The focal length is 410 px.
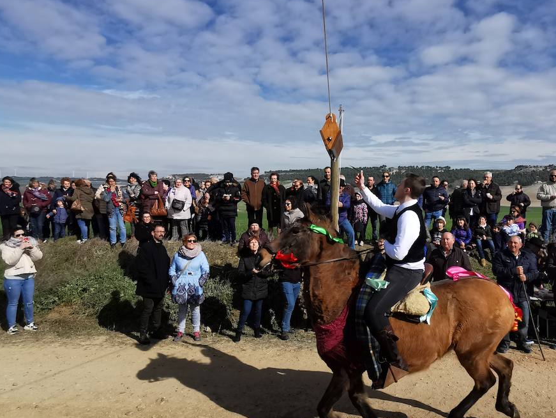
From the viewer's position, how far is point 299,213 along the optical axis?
1019 cm

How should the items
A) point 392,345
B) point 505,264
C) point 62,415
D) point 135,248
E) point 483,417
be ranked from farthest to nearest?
point 135,248 → point 505,264 → point 62,415 → point 483,417 → point 392,345

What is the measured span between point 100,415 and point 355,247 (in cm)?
718

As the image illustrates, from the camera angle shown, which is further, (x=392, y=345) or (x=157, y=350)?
(x=157, y=350)

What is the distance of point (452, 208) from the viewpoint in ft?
37.5

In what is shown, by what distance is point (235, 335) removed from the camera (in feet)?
27.9

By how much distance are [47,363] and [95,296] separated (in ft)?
7.76

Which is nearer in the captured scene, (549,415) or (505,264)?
(549,415)

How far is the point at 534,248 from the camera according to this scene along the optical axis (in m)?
7.93

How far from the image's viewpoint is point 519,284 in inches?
277

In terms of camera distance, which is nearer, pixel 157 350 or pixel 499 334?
pixel 499 334

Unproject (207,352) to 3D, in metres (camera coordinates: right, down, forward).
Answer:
(-1.20, 2.59, 7.79)

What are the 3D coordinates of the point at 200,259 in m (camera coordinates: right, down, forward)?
(-1.47, 1.00, 8.50)

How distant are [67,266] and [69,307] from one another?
5.41ft

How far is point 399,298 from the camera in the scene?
4216 millimetres

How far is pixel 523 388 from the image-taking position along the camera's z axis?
18.2ft

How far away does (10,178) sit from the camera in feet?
42.3

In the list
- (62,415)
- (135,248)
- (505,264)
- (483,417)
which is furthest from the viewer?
(135,248)

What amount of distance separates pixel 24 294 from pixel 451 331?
8188mm

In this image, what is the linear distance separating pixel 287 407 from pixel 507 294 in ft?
10.7

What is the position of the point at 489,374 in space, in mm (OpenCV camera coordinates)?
(2512, 1963, 4609)

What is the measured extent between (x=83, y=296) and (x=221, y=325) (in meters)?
3.26

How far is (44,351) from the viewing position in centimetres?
812
